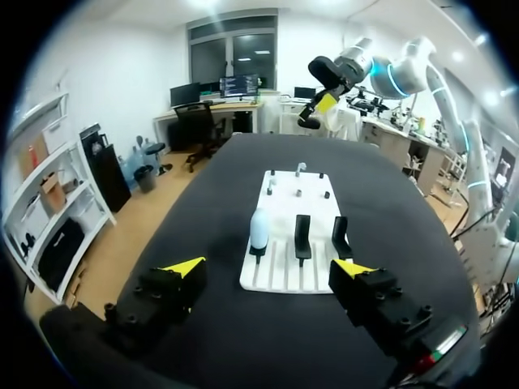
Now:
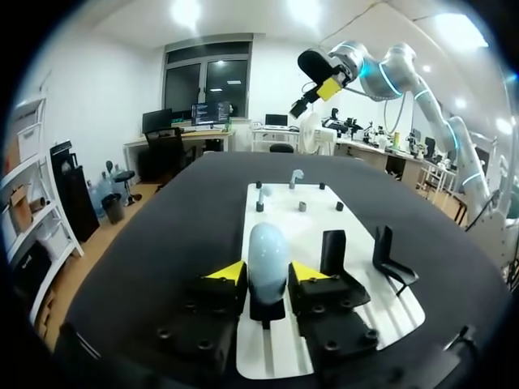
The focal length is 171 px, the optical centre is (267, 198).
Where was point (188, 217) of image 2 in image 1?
[221, 196]
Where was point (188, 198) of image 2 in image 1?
[221, 181]
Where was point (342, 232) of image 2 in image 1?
[308, 217]
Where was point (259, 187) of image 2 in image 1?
[272, 174]
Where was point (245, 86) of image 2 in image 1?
[273, 58]
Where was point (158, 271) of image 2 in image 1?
[203, 231]
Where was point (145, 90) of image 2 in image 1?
[170, 66]
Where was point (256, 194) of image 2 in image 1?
[268, 182]
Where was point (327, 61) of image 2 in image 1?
[332, 71]
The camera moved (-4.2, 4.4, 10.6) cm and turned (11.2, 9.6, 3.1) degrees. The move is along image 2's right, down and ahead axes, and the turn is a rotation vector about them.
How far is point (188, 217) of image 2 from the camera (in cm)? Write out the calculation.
Same point in image 1: (221, 196)
Lens distortion: too large to triangulate
Depth ≈ 22.0 cm
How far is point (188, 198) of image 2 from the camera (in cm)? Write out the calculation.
Same point in image 1: (221, 181)
Lens distortion: too large to triangulate
Depth ≈ 27.3 cm
